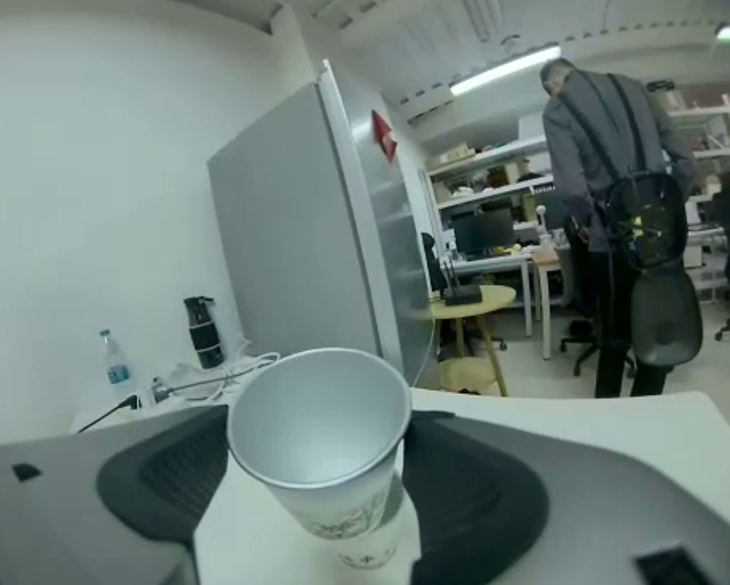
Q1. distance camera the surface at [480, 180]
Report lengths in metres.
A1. About 3.076 m from the camera.

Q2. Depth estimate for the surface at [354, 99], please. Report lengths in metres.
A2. The surface at [354, 99] sits about 0.554 m away.

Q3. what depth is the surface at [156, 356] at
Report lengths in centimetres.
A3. It's roughly 58.9 cm from the lens.

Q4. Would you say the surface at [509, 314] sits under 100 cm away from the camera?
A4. No.

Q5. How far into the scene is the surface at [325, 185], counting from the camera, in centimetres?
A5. I'd estimate 54.7 cm.

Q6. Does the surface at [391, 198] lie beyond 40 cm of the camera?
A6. Yes.

